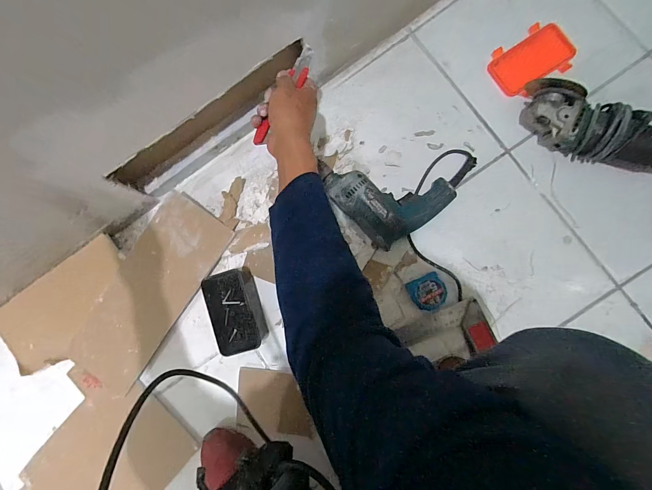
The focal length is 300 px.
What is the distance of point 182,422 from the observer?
59.3 cm

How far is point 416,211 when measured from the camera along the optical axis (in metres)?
0.531

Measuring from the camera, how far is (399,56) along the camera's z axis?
593 millimetres

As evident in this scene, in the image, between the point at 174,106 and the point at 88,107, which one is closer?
the point at 88,107

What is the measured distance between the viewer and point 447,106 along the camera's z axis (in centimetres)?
58.2

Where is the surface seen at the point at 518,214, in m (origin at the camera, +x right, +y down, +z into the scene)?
(0.349, -0.054, 0.546)

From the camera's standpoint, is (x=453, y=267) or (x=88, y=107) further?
(x=453, y=267)

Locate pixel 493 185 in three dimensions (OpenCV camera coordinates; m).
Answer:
(0.307, -0.109, 0.551)

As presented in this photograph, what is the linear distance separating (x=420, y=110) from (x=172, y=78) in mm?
429

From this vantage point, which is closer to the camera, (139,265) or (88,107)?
(88,107)

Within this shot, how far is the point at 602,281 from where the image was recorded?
51.7cm

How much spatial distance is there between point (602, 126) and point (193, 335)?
2.622 ft

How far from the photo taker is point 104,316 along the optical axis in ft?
1.930

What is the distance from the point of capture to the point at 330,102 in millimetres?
608

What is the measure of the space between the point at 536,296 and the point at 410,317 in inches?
8.89

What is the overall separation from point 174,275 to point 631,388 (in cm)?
62.3

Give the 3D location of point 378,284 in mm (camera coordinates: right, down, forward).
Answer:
(97, 73, 555)

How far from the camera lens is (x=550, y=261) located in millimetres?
537

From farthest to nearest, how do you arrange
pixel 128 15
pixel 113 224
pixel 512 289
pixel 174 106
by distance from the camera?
pixel 113 224, pixel 512 289, pixel 174 106, pixel 128 15

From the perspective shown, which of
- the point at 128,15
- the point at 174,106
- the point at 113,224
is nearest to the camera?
the point at 128,15

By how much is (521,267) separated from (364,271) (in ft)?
0.934

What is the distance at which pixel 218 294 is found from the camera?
55.6 centimetres

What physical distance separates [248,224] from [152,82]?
0.895ft
